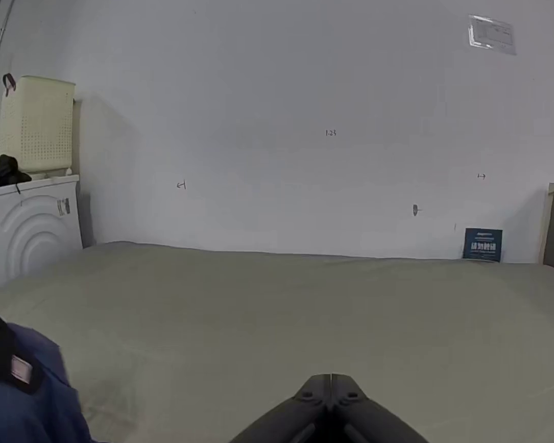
Input: For pixel (x=248, y=36) and pixel (x=102, y=185), whose distance to the camera is larger?
Output: pixel (x=102, y=185)
Input: Taking pixel (x=390, y=107) as the reference, how far behind it is pixel (x=90, y=214) in depth? Round it.
Output: 17 inches
Input: Pixel (x=225, y=6) and pixel (x=203, y=334): which one is nearer to the camera?
Output: pixel (x=203, y=334)
Input: what depth is pixel (x=192, y=340) at
Round it.
Output: 20 inches
